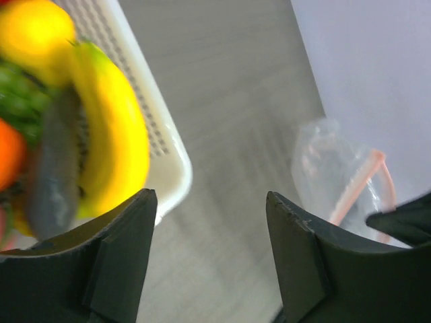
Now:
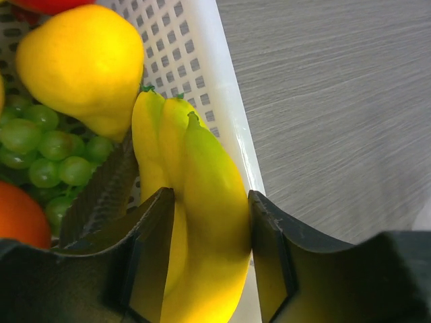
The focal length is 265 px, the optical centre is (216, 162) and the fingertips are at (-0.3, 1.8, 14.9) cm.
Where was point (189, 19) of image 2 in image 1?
[106, 15]
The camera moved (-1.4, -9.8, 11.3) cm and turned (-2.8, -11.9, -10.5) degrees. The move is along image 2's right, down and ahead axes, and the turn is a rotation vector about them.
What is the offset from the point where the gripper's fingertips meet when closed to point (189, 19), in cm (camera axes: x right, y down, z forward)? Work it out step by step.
Match in image 1: (106, 15)
Lens distortion: too large to triangulate
Depth by eye ≈ 14.2 cm
Right of the camera = (x - centre x) * depth / focal length = (189 - 216) * 14.2 / 265 = -1.4 cm
Down from the camera = (y - centre y) * depth / focal length = (19 - 162) * 14.2 / 265 = -7.7 cm
From the fingertips = (right, down, depth) - fingertips = (-1.4, -7.7, 14.2) - (-0.3, 1.8, 14.9) = (-1.1, -9.5, -0.7) cm
Between the fingers? no
